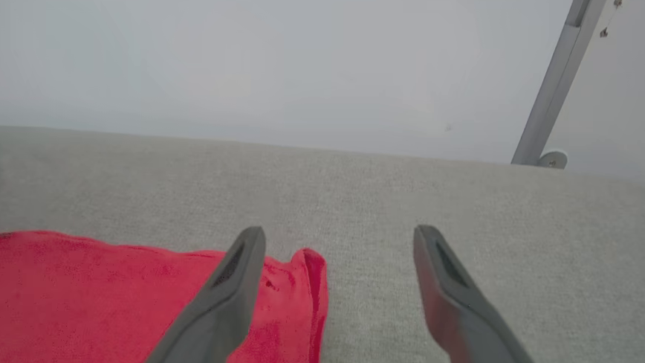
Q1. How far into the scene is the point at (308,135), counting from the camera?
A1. Estimated at 0.541 m.

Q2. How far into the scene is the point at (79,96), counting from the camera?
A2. Estimated at 0.529 m.

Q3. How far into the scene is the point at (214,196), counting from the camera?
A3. Estimated at 0.305 m.

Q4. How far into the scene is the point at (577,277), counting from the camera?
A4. Estimated at 0.247 m.

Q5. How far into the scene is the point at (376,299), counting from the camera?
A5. Estimated at 0.229 m.

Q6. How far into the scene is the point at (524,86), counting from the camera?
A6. Estimated at 0.475 m.

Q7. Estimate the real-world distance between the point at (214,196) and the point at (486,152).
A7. Straight line: 0.405 m.

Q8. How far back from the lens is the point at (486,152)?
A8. The camera is 0.535 m from the point at (486,152).

